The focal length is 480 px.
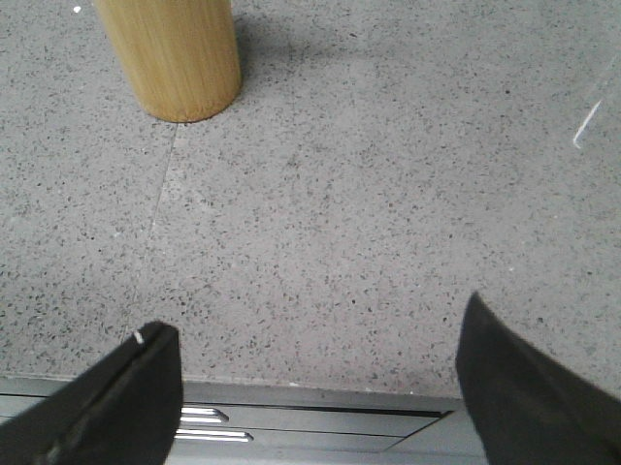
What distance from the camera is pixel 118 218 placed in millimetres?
304

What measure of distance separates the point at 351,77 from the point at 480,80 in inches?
3.75

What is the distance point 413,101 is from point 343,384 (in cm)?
20.6

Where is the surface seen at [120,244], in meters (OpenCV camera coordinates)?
(-0.115, 0.014, 0.295)

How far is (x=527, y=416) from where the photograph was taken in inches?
3.26

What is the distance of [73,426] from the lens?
72mm

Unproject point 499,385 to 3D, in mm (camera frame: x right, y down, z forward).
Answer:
(37, 32, 93)

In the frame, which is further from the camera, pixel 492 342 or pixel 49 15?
pixel 49 15

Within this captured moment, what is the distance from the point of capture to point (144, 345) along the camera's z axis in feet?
0.323

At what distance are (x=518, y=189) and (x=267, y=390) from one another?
20.0cm

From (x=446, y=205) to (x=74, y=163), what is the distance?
9.81 inches

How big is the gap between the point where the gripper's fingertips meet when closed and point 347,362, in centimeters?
14.9

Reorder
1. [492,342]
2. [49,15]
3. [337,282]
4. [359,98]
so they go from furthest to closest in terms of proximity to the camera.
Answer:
[49,15] > [359,98] > [337,282] > [492,342]

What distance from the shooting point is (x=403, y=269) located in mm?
283

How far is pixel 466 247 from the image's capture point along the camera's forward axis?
0.950 ft

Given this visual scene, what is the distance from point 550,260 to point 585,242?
2.6 cm

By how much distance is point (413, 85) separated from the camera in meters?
0.355

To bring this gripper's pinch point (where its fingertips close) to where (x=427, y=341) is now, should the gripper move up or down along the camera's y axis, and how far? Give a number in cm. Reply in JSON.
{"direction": "down", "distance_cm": 3.4}

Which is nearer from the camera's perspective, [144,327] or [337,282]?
[144,327]

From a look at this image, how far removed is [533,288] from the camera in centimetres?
27.6

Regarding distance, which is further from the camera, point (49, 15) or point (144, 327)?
point (49, 15)

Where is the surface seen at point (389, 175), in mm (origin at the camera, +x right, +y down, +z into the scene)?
(54, -30, 317)

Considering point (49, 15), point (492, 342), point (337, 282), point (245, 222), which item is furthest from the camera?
point (49, 15)

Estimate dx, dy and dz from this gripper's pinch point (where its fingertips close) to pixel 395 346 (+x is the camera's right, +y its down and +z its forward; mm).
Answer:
(45, 36, 145)

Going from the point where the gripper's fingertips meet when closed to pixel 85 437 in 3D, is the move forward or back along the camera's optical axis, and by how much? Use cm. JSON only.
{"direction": "back", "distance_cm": 4.4}

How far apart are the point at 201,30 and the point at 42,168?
145 millimetres

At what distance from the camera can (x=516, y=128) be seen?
0.334m
